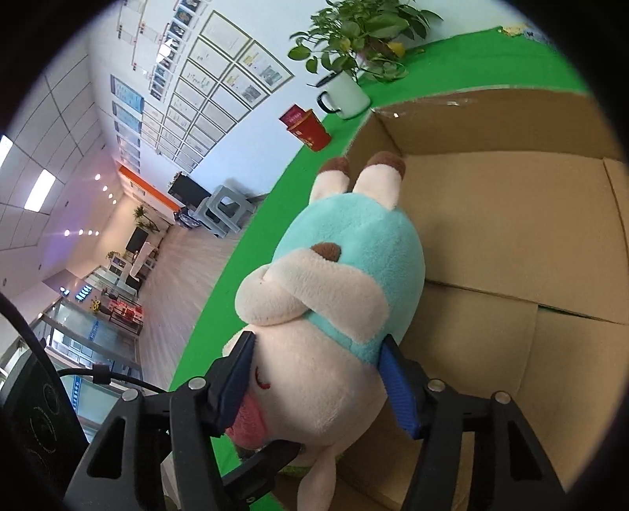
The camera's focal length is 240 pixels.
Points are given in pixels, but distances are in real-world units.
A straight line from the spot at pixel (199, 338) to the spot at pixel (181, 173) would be 321.6 centimetres long.
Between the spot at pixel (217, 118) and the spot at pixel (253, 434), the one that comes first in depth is the spot at pixel (253, 434).
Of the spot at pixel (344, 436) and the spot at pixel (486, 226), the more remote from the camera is the spot at pixel (486, 226).
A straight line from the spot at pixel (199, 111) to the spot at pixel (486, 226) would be 208.0 centimetres long.
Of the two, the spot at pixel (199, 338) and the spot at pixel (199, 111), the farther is the spot at pixel (199, 111).
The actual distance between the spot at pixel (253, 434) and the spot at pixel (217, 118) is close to 203.3 centimetres.
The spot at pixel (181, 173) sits 274.6 centimetres from the camera.
